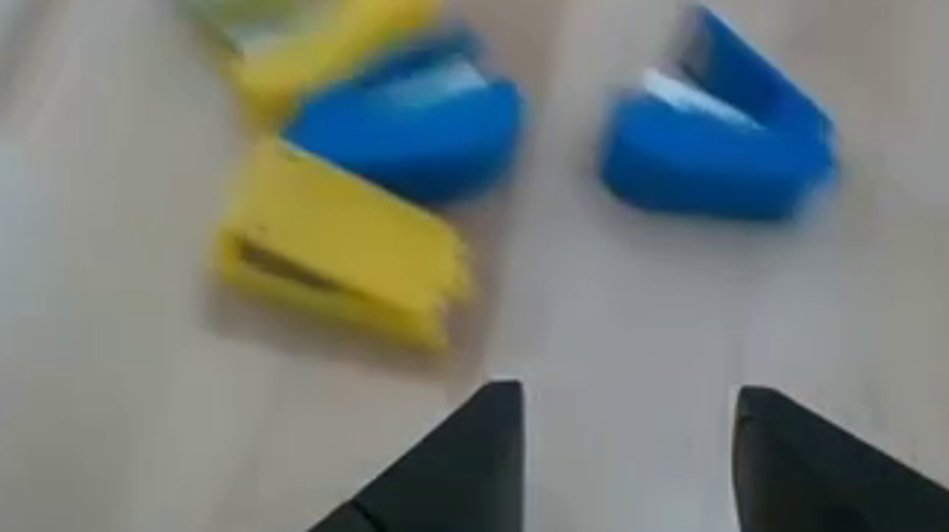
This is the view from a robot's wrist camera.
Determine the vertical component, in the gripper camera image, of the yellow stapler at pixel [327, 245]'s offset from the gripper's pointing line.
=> Target offset 0.7 cm up.
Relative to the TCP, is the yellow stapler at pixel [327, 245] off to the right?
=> no
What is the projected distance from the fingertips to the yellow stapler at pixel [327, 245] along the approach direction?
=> Approximately 4.1 cm.
